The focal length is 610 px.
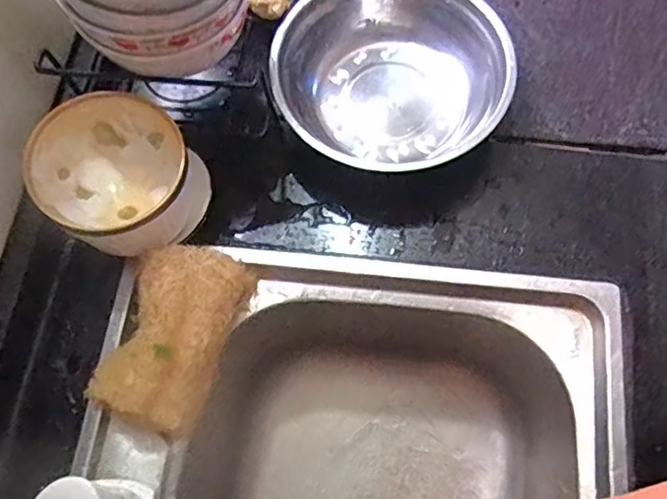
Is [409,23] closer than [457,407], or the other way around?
[409,23]

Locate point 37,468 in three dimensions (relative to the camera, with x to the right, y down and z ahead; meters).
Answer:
(-0.223, 0.166, 0.469)

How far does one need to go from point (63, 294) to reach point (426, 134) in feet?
1.108

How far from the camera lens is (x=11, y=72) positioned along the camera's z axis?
0.471m

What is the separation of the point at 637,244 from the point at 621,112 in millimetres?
128

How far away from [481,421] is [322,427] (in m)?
0.169

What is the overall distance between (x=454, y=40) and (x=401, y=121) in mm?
87

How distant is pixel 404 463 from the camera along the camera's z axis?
0.628 meters

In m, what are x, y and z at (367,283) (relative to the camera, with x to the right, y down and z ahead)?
(0.029, 0.029, 0.515)

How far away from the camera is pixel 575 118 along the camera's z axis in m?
0.556

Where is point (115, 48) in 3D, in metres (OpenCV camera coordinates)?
(-0.156, -0.144, 0.454)

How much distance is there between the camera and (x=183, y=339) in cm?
45.6

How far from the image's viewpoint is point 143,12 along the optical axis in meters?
0.419

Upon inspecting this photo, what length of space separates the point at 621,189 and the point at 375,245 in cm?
22.7

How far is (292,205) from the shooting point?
547 millimetres

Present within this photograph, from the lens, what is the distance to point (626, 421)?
45.2 cm

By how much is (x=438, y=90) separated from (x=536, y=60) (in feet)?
0.339

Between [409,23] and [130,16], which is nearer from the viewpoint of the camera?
[130,16]

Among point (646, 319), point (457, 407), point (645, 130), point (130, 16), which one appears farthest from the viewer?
point (457, 407)

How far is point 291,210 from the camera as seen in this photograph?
0.545 metres

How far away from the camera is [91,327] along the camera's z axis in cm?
51.3

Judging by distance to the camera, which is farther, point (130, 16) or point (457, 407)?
point (457, 407)

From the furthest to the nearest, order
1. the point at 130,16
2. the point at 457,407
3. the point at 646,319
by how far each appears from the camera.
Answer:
the point at 457,407 → the point at 646,319 → the point at 130,16
